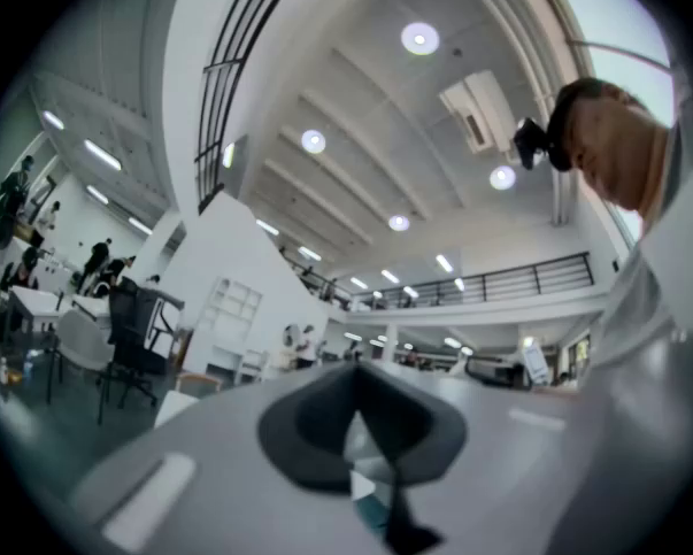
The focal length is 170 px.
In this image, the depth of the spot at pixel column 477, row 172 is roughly 3.5m.
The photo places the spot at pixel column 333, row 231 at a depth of 7.6m.
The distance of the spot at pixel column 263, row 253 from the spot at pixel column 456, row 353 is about 8.5m.
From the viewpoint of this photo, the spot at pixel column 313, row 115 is 3.6m away.
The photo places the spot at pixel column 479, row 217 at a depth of 4.1m.
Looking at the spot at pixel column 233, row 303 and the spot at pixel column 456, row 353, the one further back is the spot at pixel column 456, row 353.
